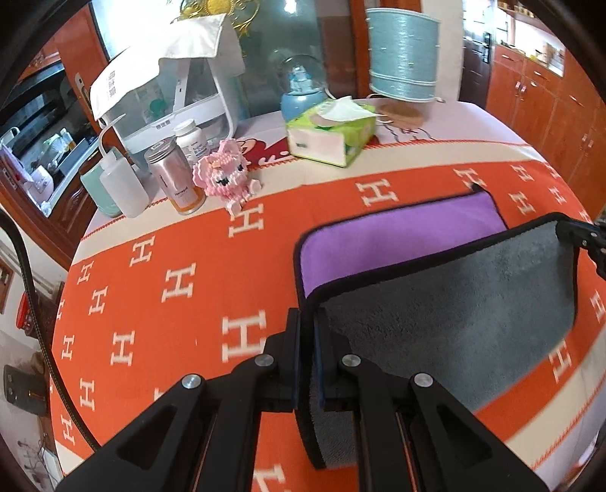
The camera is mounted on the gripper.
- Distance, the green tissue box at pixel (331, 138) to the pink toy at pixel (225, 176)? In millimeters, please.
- 150 millimeters.
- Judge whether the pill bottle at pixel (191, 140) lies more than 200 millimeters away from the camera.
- Yes.
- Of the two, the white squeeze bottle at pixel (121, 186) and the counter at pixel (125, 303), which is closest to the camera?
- The counter.
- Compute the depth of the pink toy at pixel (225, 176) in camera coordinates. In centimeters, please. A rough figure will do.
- 27 centimeters.
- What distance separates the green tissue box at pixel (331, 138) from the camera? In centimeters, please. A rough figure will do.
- 29 centimeters.
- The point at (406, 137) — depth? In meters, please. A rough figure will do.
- 0.36 meters.
